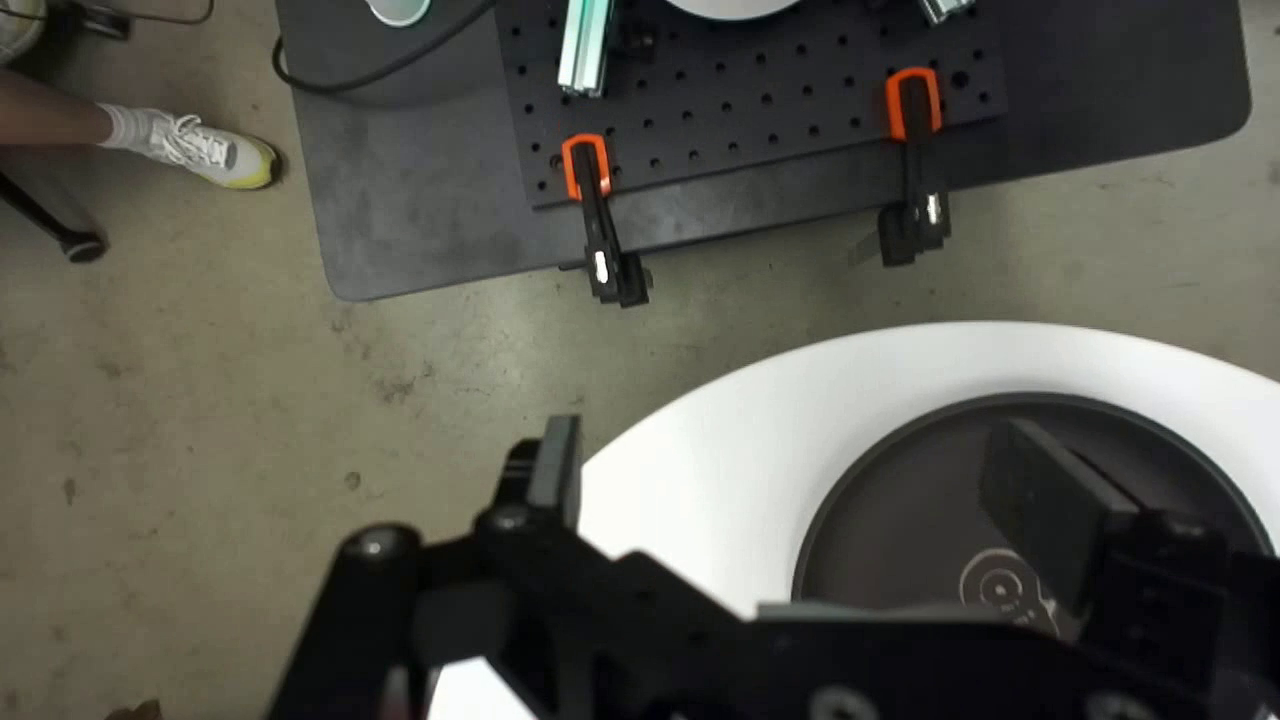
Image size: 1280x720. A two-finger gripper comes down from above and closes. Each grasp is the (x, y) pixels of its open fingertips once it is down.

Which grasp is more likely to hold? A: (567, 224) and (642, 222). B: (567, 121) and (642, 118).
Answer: A

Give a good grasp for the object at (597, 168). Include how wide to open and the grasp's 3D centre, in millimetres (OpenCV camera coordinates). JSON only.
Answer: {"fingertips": [[578, 226], [627, 213]], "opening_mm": 34, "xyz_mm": [-24, -93, 488]}

